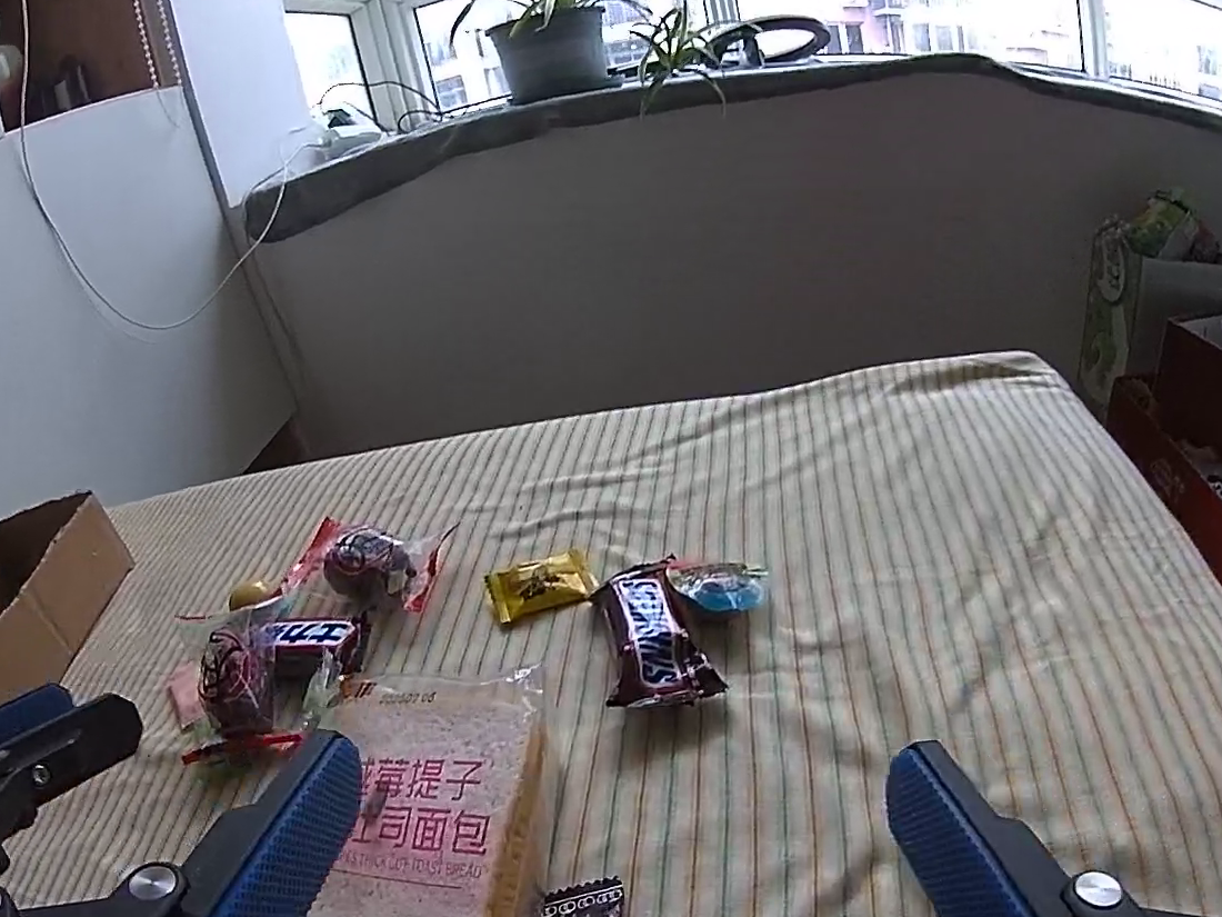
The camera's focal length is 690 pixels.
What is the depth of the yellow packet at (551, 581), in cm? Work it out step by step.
Real span ~ 4.8 cm
Endpoints: (488, 601), (590, 570)
Apparent span = sqrt((590 - 488)**2 + (601 - 570)**2) = 107 px
Depth = focal length * real span / apparent span = 690 * 4.8 / 107 = 31.0 cm
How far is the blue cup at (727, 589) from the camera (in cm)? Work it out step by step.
Real span ~ 3.7 cm
Endpoints: (674, 589), (767, 589)
Apparent span = 767 - 674 = 93 px
Depth = focal length * real span / apparent span = 690 * 3.7 / 93 = 27.5 cm
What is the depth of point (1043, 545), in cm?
25.8
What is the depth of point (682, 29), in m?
0.546
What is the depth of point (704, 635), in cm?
26.7
